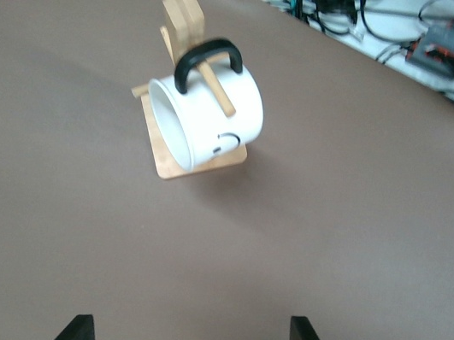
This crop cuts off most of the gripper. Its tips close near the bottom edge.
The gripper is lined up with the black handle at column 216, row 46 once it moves 1.3 cm to the right and 18.6 cm up.
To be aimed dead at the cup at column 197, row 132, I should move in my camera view up.
